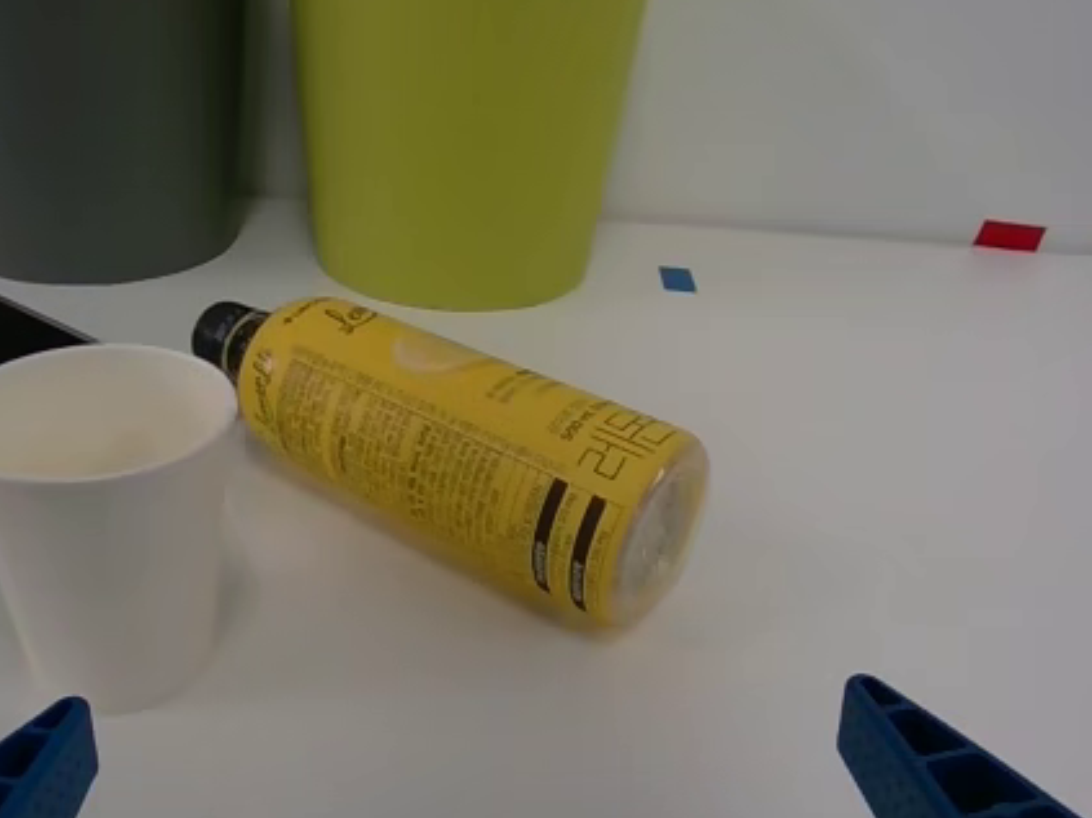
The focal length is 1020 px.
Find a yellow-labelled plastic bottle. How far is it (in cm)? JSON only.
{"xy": [587, 509], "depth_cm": 29.0}
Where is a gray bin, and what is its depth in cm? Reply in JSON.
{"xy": [65, 21], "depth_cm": 45.8}
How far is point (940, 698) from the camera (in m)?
0.303
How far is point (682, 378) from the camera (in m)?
0.483
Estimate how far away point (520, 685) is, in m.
0.297
